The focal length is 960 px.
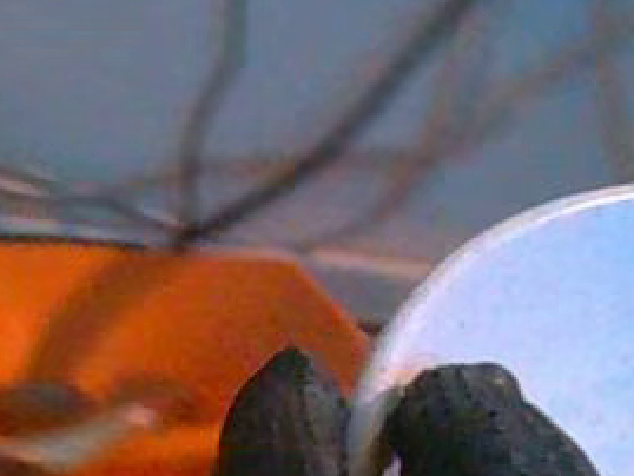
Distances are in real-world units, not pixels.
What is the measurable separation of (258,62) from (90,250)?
0.14m

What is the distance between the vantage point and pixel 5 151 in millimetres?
523

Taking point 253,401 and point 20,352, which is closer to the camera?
point 253,401

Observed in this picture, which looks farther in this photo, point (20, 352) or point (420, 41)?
point (420, 41)

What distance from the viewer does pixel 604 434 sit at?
5.88 inches

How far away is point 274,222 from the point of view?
1.691 feet

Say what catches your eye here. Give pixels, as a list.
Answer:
- orange dish (12, 451)

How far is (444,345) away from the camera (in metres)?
0.11

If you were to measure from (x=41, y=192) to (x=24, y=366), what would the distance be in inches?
5.88

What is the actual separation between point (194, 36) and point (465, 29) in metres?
0.14

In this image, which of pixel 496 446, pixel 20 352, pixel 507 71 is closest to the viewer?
pixel 496 446

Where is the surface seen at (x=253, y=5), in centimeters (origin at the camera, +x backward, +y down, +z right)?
(-48.7, -11.4, -3.2)

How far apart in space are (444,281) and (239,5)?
15.61 inches

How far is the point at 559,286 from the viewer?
138 millimetres

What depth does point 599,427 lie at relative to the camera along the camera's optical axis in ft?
0.49

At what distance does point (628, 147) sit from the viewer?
48.3cm

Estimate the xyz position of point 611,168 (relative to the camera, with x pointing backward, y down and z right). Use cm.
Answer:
(-48.8, -3.4, 14.9)

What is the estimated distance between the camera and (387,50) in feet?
1.58
